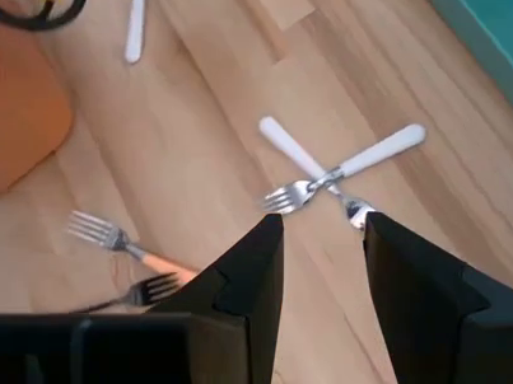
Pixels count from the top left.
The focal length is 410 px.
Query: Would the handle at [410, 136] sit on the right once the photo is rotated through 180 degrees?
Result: No
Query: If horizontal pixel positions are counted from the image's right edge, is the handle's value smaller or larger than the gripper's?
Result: Smaller
